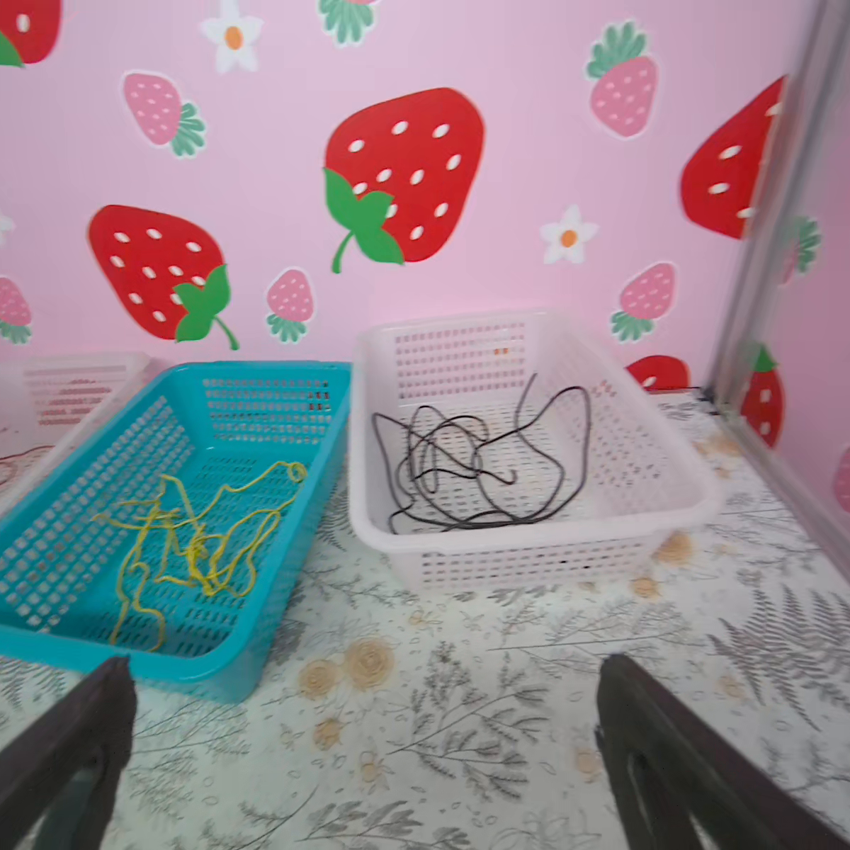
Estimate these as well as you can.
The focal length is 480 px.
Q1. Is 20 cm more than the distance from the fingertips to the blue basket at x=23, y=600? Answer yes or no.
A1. no

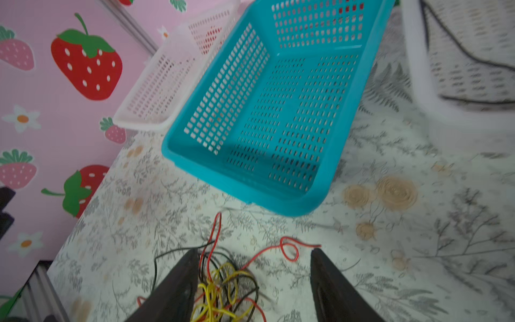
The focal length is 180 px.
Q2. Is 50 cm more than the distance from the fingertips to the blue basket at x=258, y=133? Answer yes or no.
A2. yes

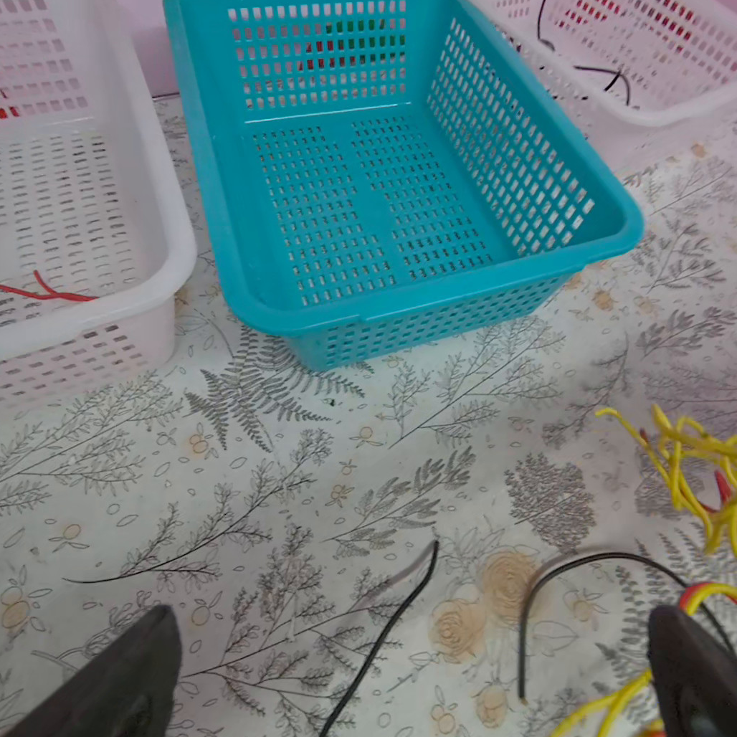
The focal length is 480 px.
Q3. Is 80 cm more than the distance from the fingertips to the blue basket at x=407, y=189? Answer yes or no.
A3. yes

